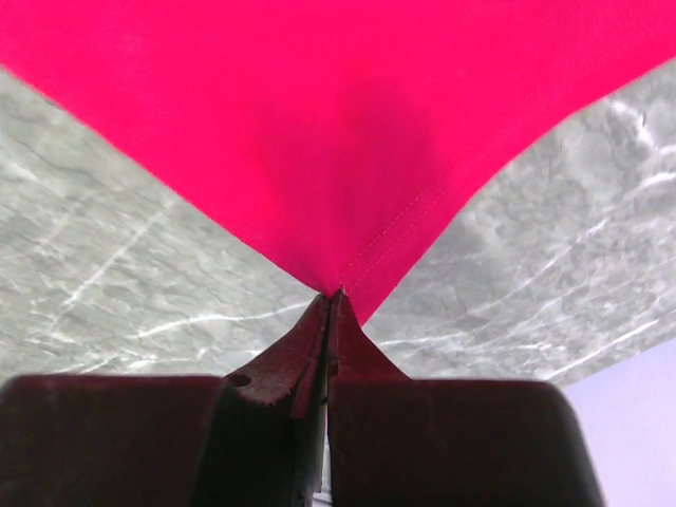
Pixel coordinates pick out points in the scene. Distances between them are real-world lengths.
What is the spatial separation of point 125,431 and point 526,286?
0.761 ft

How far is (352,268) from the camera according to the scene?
0.17 m

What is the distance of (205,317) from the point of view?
0.661 ft

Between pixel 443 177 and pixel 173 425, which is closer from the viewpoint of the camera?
pixel 173 425

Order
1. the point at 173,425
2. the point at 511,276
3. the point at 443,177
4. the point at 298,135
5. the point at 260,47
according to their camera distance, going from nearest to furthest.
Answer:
the point at 173,425
the point at 260,47
the point at 298,135
the point at 443,177
the point at 511,276

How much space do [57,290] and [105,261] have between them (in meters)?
0.03

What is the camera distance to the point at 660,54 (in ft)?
0.49

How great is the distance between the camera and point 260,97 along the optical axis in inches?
5.23

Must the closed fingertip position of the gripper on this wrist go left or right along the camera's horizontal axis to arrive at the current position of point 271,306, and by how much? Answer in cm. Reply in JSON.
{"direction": "left", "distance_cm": 3.1}

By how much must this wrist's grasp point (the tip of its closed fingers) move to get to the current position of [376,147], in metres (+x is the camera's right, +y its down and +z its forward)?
(0.016, -0.056, 0.002)

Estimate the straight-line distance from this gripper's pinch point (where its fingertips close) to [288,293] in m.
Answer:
0.06

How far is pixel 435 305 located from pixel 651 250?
125 mm

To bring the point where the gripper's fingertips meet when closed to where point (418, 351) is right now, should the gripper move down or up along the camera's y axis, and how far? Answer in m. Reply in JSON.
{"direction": "down", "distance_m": 0.043}

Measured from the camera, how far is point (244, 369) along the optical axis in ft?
0.28

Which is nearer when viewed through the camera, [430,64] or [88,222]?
[430,64]

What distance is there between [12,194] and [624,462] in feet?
1.31

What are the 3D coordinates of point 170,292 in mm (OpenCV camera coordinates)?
(-79, 18, 186)

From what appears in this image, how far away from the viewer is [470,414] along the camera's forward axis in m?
0.03

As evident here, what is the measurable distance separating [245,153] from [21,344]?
0.15 metres

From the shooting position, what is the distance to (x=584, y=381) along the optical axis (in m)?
0.33

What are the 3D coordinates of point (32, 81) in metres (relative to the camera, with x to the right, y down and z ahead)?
(-0.092, -0.050, 0.120)

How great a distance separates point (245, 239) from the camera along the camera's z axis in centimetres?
17.1

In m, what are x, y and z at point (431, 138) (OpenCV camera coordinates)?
(0.031, -0.041, 0.153)

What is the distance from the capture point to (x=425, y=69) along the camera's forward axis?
5.24 inches

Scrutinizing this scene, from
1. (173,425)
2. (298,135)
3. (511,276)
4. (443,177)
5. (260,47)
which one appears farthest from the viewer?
(511,276)

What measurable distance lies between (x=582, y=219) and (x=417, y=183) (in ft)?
0.32

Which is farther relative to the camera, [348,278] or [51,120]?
[348,278]
